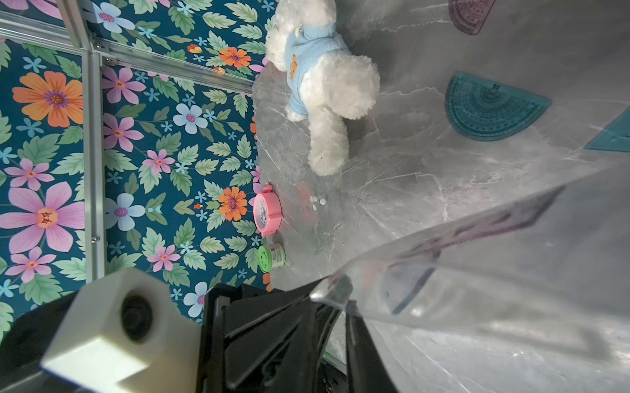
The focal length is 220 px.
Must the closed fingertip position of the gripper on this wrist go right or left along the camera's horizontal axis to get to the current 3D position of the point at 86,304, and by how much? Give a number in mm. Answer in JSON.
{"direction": "left", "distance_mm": 96}

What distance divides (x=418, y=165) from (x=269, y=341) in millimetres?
268

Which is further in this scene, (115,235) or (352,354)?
(115,235)

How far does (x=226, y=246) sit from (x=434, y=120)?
0.673 m

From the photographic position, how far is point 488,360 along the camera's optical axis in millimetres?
251

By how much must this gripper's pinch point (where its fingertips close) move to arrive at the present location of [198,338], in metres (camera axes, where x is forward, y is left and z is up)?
(0.040, 0.079, -0.034)

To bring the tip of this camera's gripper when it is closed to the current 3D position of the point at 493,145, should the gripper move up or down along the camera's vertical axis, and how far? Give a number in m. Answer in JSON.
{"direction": "up", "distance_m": 0.097}

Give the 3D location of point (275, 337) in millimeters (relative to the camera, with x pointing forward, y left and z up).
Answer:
(122, 27, -75)

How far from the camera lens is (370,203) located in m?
0.373

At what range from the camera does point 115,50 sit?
55.8cm

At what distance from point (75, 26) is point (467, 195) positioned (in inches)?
31.34

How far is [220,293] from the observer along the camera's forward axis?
170 mm

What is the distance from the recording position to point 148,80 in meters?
0.624

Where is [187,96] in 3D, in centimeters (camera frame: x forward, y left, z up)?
(68.2, 42.8, 27.4)

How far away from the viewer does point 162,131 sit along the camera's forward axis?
63.4 cm

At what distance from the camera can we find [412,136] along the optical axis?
0.311 meters

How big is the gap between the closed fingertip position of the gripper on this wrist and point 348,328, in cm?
1.9

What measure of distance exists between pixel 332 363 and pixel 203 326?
0.403 feet

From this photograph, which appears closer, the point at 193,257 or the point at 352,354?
the point at 352,354

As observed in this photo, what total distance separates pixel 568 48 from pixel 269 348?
32.4cm

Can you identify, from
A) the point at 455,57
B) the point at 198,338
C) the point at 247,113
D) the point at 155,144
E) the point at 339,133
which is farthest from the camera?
the point at 247,113

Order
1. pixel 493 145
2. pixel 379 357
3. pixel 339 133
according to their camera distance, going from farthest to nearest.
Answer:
pixel 339 133 → pixel 493 145 → pixel 379 357

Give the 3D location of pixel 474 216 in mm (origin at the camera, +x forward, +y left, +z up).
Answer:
(256, -173, -28)

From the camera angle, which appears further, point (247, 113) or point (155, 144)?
point (247, 113)

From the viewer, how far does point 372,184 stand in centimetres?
36.8

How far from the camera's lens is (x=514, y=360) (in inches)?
9.14
